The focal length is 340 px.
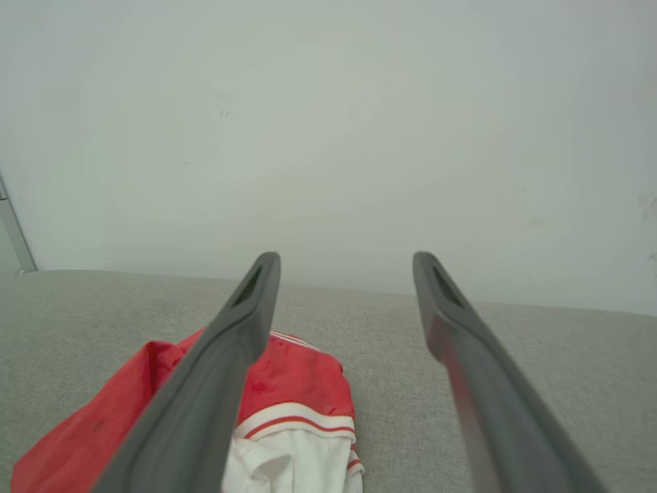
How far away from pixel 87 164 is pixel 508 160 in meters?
0.837

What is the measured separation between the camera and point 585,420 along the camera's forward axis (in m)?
0.249

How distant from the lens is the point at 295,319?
0.398m

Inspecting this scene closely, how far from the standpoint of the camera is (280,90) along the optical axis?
571 millimetres

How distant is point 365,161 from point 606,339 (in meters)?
0.417

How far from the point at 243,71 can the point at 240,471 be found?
588mm

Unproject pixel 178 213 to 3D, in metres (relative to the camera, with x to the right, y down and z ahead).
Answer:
(-0.316, -0.070, 0.708)

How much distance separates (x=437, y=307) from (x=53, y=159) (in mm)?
947

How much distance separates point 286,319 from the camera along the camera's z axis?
39.9 centimetres

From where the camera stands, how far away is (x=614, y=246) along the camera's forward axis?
1.712 feet

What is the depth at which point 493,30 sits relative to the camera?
0.466 meters

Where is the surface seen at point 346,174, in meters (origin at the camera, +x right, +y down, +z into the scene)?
(0.032, -0.129, 0.592)

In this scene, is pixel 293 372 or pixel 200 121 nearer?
pixel 293 372

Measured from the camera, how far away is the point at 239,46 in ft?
1.846

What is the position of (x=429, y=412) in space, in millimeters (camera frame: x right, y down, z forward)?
(81, 133, 263)

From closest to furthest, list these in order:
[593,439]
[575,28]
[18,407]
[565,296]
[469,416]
[469,416] → [593,439] → [18,407] → [575,28] → [565,296]

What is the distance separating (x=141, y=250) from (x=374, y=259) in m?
0.532

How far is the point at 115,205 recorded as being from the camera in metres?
0.745

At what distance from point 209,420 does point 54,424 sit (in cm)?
31.0

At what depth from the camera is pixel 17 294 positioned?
50.3cm

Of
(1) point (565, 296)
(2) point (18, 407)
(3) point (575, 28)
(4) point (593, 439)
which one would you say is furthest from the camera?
(1) point (565, 296)

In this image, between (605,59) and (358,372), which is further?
(605,59)

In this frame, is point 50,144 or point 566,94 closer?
point 566,94
